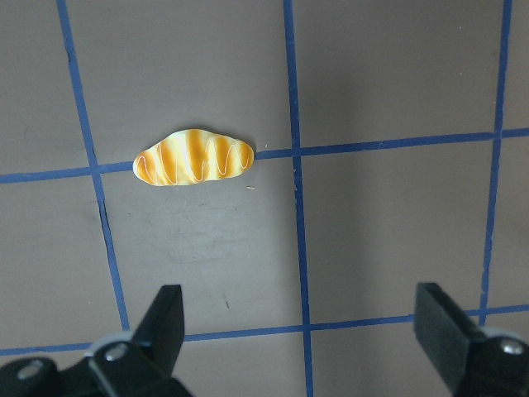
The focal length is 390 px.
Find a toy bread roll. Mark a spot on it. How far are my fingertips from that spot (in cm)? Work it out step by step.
Where the fingertips would meet: pixel (299, 291), depth ≈ 15.9 cm
Toy bread roll: pixel (192, 156), depth ≈ 42.3 cm
Forward = object depth - fingertip depth = 42.3 - 15.9 = 26.4 cm
Right of the fingertips ≈ -9.8 cm
Down from the fingertips ≈ -8.3 cm
Straight-line distance = √(forward² + right² + down²) = √(26.4² + (-9.8)² + (-8.3)²) = 29.4 cm
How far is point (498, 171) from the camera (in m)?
0.470
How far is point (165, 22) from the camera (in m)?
0.414
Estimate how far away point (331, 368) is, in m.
0.541
